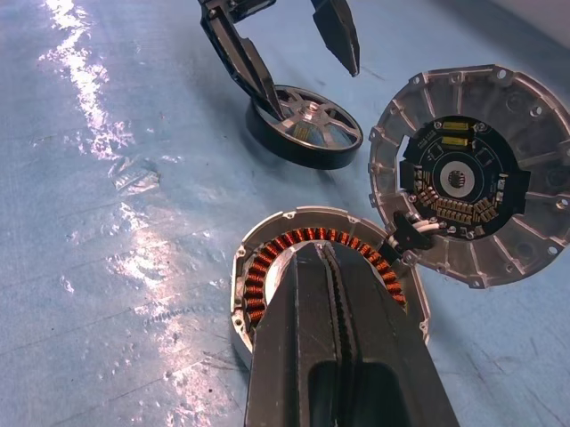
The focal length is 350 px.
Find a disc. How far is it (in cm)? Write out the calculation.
Location: (469, 151)
Edge pixels: (469, 68), (469, 285)
Size in the image = 285 − 68 = 217 px
Actual size ≈ 8.8 cm
Depth = focal length × actual size ÷ size in the image = 350 × 8.8 ÷ 217 = 14.2 cm
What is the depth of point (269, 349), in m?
0.063
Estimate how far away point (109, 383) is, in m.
0.154
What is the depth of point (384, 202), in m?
0.182
